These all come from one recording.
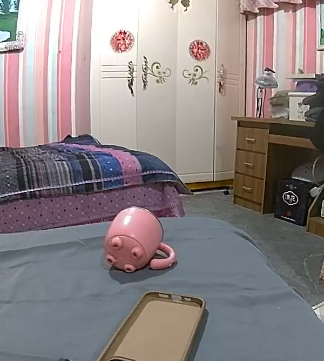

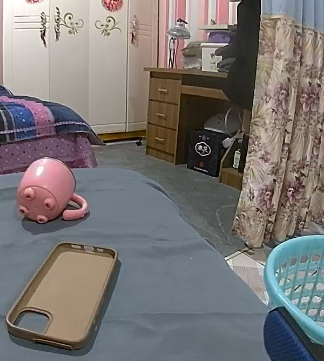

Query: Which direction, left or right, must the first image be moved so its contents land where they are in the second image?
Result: left
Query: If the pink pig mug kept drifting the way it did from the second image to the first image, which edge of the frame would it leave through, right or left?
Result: right
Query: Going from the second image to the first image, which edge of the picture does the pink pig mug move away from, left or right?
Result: left
